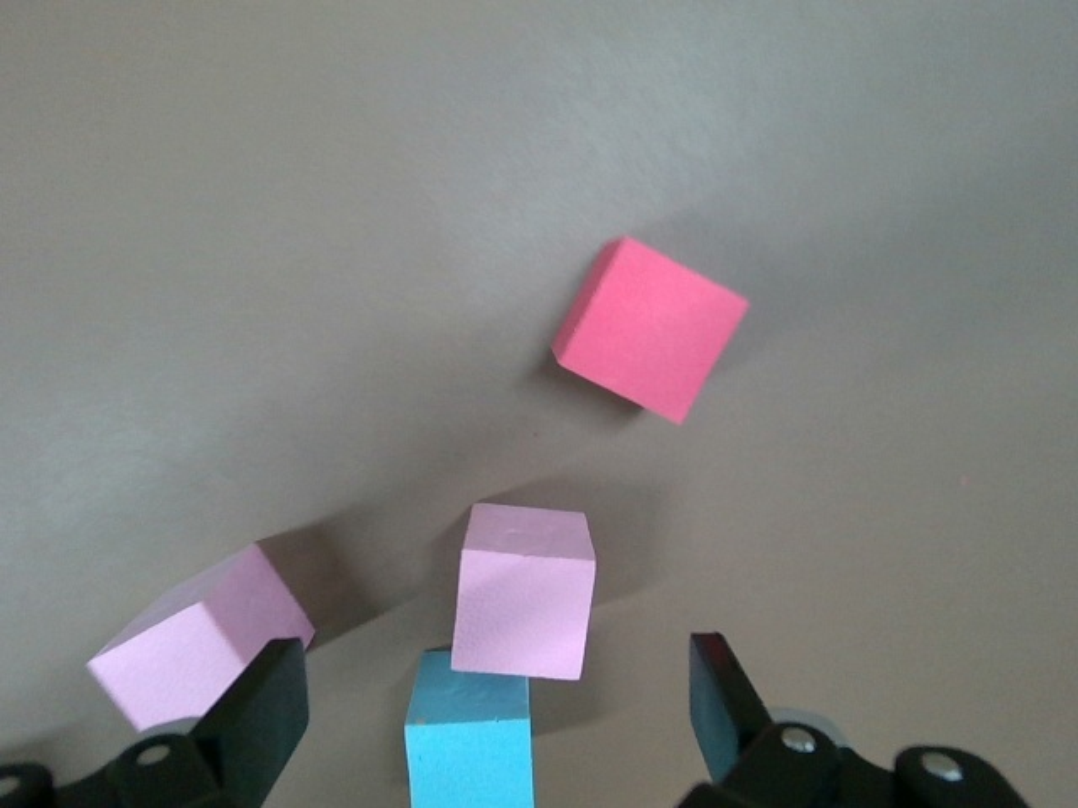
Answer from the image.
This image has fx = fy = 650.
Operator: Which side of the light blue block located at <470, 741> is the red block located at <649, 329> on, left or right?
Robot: right
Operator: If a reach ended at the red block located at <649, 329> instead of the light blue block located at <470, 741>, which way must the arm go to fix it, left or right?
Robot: left
